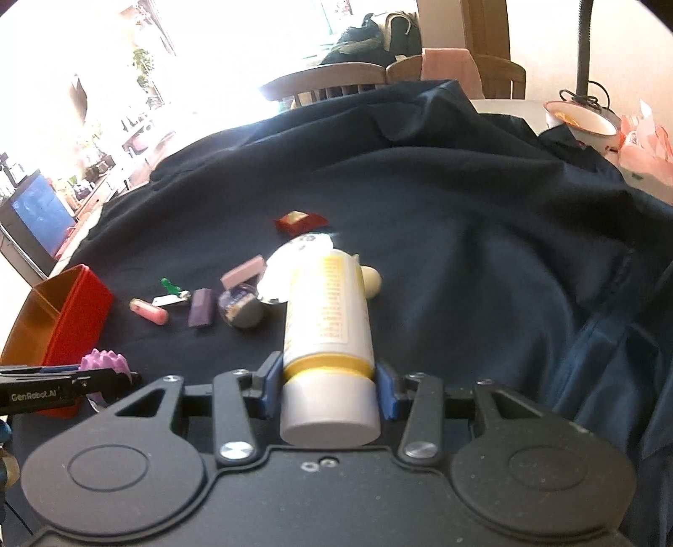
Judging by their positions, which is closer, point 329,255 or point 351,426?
point 351,426

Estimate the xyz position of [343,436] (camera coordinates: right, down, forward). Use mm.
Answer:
(5, 54, 106)

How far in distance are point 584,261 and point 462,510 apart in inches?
9.95

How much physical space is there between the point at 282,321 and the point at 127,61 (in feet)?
15.012

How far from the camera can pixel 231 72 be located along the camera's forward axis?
349.4 centimetres

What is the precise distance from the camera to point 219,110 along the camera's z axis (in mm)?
3581

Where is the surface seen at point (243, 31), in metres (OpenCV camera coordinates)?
(-1.199, -3.512, 3.102)

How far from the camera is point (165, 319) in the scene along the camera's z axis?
11.24 inches

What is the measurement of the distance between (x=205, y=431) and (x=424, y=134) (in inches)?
14.71

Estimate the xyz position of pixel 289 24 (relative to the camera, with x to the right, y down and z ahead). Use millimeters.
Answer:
(-578, -3611, 3142)

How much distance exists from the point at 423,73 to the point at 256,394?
95.9 cm

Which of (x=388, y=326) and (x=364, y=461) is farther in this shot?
(x=388, y=326)

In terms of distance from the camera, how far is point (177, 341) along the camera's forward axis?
267mm

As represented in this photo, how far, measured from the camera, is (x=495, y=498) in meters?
0.040

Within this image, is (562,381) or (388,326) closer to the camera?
(562,381)

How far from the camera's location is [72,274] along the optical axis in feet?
1.005

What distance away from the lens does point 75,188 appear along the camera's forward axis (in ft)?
6.432

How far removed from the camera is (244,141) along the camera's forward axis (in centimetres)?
41.9

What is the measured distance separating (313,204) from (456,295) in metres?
0.191

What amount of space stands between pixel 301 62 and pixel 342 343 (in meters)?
2.643

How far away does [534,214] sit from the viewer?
237 mm

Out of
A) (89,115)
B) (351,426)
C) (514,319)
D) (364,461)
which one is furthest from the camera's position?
(89,115)

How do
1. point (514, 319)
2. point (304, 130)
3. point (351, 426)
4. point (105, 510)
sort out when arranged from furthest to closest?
point (304, 130), point (514, 319), point (351, 426), point (105, 510)
